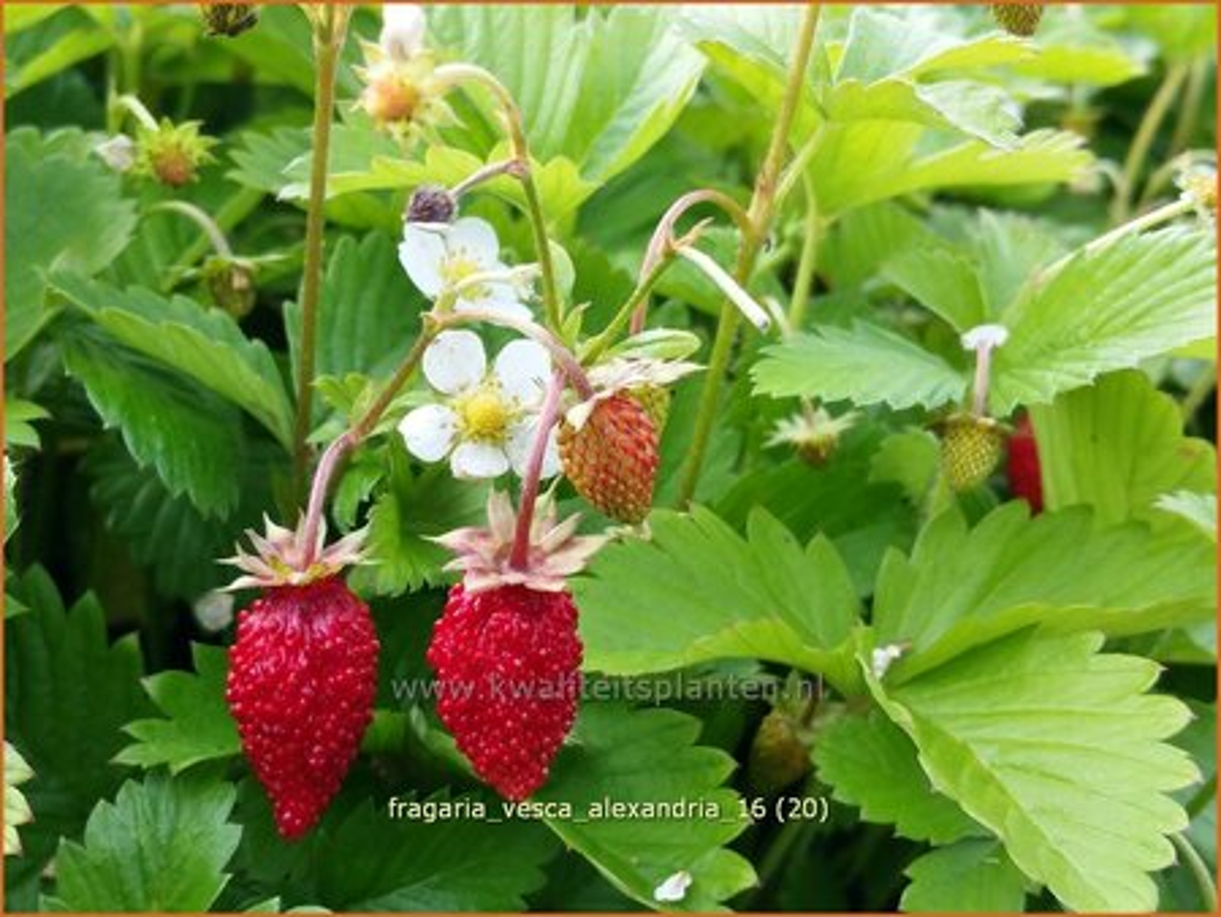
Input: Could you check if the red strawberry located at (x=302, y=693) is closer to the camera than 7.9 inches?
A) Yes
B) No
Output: B
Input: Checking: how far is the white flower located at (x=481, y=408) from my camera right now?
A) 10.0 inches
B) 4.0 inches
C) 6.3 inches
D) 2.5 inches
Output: A
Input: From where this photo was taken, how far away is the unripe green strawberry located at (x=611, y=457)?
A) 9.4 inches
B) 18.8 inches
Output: A
